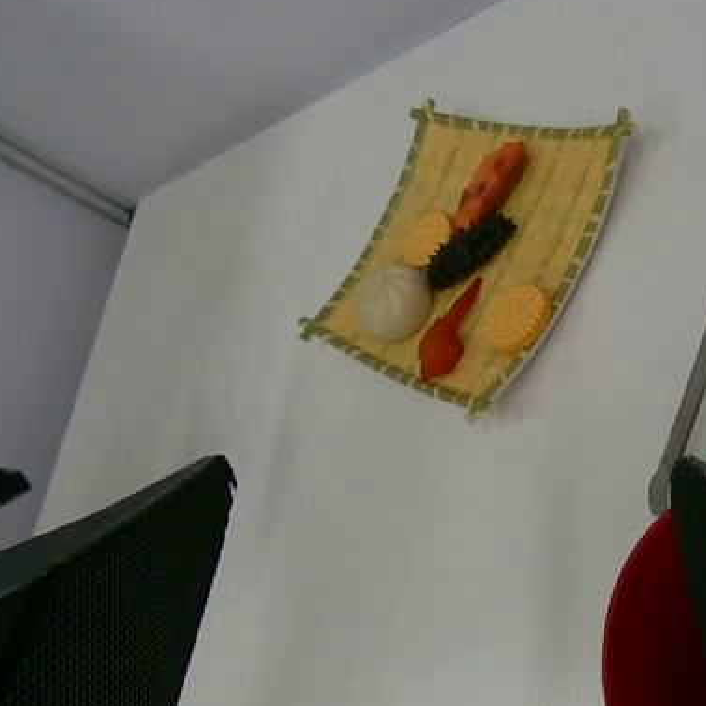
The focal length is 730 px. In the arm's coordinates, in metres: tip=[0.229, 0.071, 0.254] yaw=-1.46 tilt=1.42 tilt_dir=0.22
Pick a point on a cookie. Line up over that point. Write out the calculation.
Cookie: at (515, 315)
Where the gripper would land: (651, 566)
Error right in the picture ≈ -0.116 m
Error up in the picture ≈ 0.199 m
Picture right, in the arm's axes = (cos(yaw), sin(yaw)) = (cos(-1.46), sin(-1.46)) = (0.111, -0.994)
Picture up, in the arm's axes = (-sin(yaw), cos(yaw)) = (0.994, 0.111)
Move = error right × picture right + error up × picture up = -0.116 × (0.111, -0.994) + 0.199 × (0.994, 0.111) = (0.185, 0.137) m
New position = tip + move = (0.229, 0.071) + (0.185, 0.137) = (0.414, 0.208) m
Distance to move = √(0.185² + 0.137²) = 0.230 m
Lined up before moving (within 0.02 m)? 0.230 ≥ 0.02, so no
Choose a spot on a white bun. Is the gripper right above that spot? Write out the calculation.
White bun: at (392, 302)
Where the gripper would land: (651, 566)
Error right in the picture ≈ -0.207 m
Error up in the picture ≈ 0.236 m
Picture right, in the arm's axes = (cos(yaw), sin(yaw)) = (cos(-1.46), sin(-1.46)) = (0.111, -0.994)
Picture up, in the arm's axes = (-sin(yaw), cos(yaw)) = (0.994, 0.111)
Move = error right × picture right + error up × picture up = -0.207 × (0.111, -0.994) + 0.236 × (0.994, 0.111) = (0.212, 0.232) m
New position = tip + move = (0.229, 0.071) + (0.212, 0.232) = (0.441, 0.303) m
Distance to move = √(0.212² + 0.232²) = 0.314 m
Lined up (within 0.02 m)? 0.314 ≥ 0.02, so no
